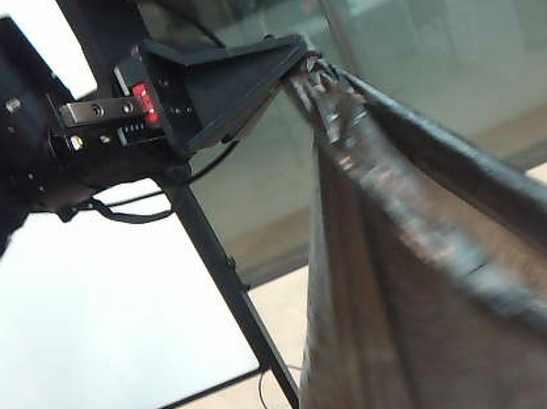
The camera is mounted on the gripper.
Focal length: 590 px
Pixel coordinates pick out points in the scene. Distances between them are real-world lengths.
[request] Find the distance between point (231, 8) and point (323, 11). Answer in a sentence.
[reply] My estimate is 0.44 m.
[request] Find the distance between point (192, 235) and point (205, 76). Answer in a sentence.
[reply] My estimate is 0.63 m.
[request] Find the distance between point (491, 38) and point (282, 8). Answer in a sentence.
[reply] My estimate is 0.97 m.
